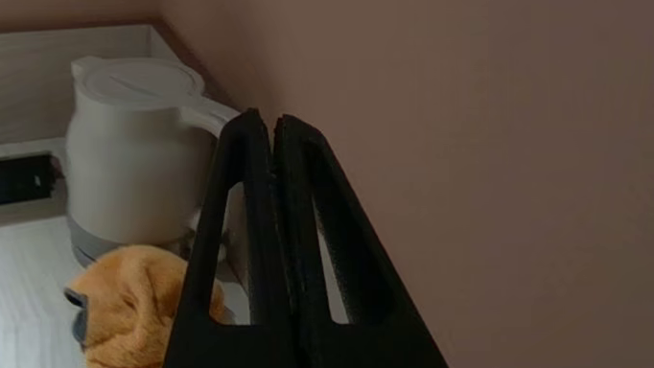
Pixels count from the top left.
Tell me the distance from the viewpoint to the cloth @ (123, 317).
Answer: Approximately 49.3 centimeters
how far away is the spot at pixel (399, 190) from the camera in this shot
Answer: Approximately 40.0 centimeters
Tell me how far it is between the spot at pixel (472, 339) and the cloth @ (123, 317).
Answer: Approximately 27.7 centimeters
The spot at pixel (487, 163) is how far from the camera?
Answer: Approximately 33.6 centimeters
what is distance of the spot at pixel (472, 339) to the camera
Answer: Approximately 36.8 centimeters
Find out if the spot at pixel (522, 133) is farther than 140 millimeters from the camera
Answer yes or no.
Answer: Yes
